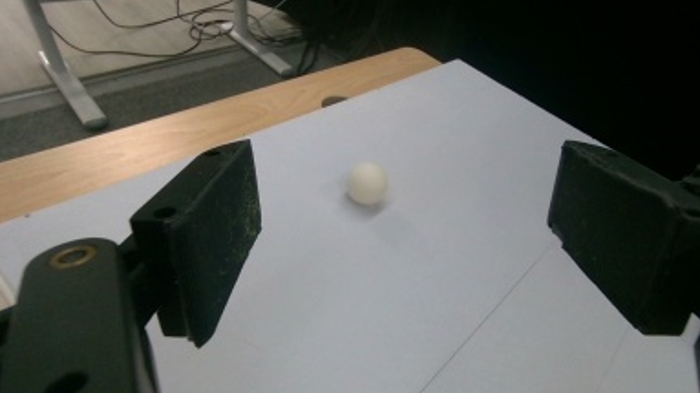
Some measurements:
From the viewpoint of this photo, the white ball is 14.4 inches away.
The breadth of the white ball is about 1.4 inches.
